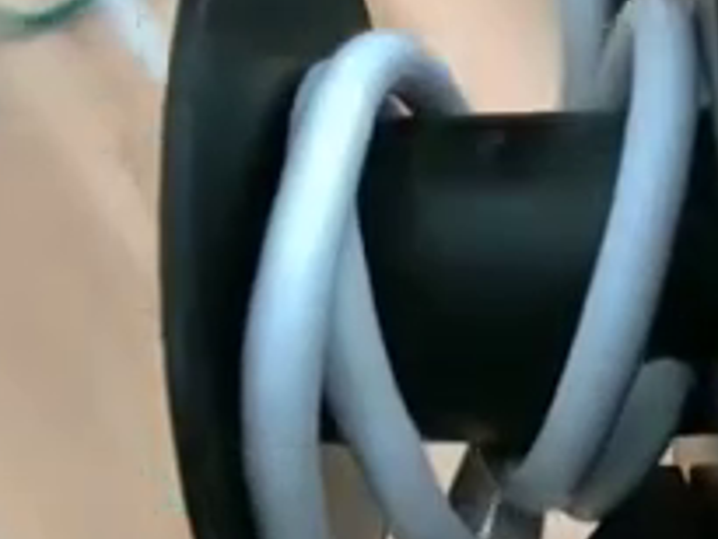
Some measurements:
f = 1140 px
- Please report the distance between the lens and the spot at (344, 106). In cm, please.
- 9.3 centimeters
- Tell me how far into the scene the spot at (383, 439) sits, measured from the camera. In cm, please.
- 9.1 centimeters
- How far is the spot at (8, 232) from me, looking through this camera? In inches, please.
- 9.6 inches
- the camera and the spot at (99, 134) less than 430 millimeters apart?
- yes
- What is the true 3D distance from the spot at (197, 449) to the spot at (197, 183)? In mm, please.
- 19 millimeters
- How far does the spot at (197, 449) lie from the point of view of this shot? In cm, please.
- 8.6 centimeters
